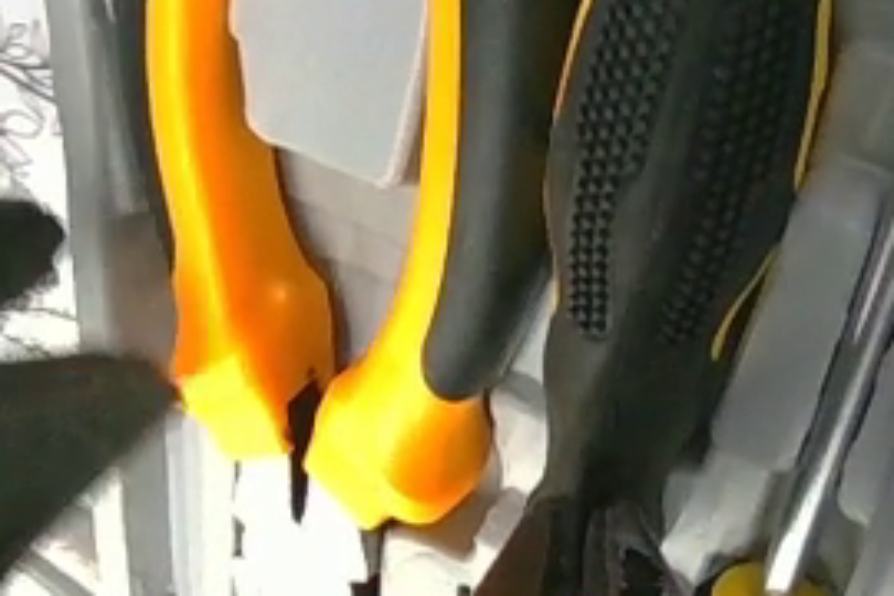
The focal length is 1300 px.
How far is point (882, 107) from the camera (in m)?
0.126
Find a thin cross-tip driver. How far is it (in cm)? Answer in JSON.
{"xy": [879, 316], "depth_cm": 12.9}
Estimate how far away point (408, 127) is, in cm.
14.0
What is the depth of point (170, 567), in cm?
23.1
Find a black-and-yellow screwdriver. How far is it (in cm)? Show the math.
Location: (687, 150)
Opposite edges: (551, 153), (793, 207)
Size in pixels = sqrt((793 - 551)**2 + (207 - 153)**2) = 248 px
Actual size ~ 2.3 cm
Depth = focal length * actual size / size in pixels = 1300 * 2.3 / 248 = 12.1 cm
